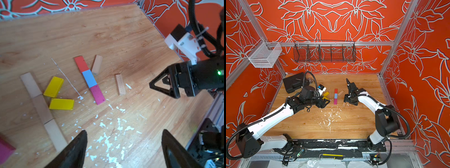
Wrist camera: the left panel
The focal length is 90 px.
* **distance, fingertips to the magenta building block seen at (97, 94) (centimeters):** 24
